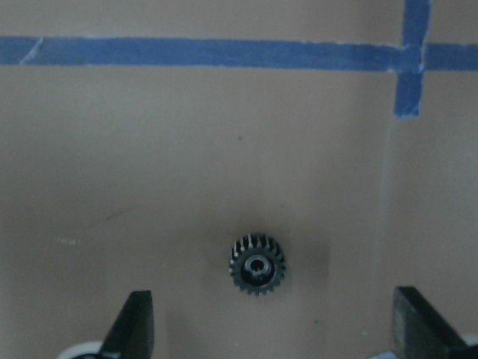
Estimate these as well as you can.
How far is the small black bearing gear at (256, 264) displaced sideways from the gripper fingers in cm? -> Something like 0.5 cm to the left.
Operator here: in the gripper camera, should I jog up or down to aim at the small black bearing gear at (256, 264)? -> It has to go up to point at the small black bearing gear at (256, 264).
